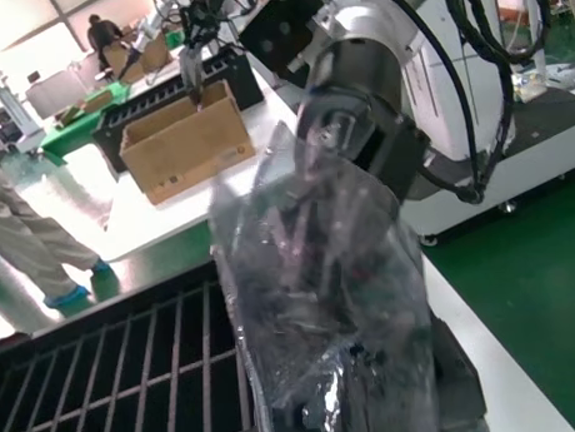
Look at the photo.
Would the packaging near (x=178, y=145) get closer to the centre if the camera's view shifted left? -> yes
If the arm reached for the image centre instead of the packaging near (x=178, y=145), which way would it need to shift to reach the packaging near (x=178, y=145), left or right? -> left
